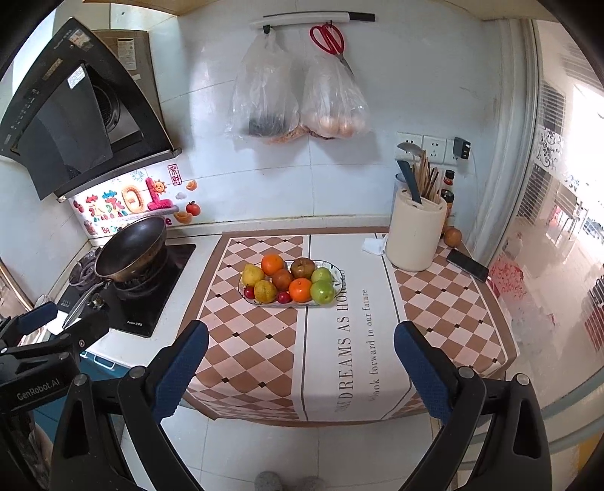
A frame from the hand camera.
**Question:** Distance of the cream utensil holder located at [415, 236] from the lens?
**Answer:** 55.9 centimeters

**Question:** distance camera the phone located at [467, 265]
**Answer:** 61.0 centimeters

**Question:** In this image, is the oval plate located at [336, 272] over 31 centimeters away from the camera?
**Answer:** yes

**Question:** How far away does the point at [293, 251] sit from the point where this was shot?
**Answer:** 74.5 centimeters

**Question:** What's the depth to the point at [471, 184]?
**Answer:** 65.7 centimeters

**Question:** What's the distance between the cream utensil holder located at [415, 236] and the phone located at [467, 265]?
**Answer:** 25.3 centimeters

